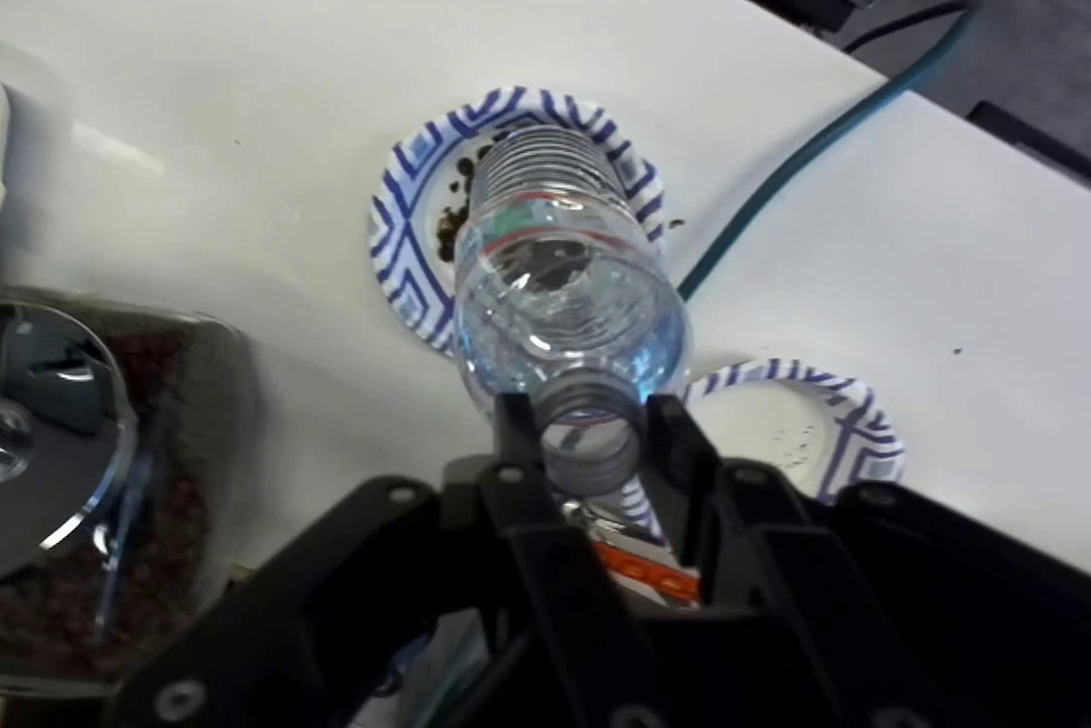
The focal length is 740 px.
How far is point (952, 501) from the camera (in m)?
0.463
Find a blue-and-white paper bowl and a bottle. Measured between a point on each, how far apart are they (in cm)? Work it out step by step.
Blue-and-white paper bowl: at (415, 195), depth ~ 38.8 cm
Bottle: at (572, 330), depth ~ 18.8 cm
Difference across the image ~ 9.4 cm
Depth difference = 38.8 - 18.8 = 20.0 cm
Total distance = sqrt(difference across the image**2 + depth difference**2) = sqrt(9.4**2 + 20.0**2) = 22.1 cm
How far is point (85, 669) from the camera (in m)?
0.366
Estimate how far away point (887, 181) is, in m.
0.378
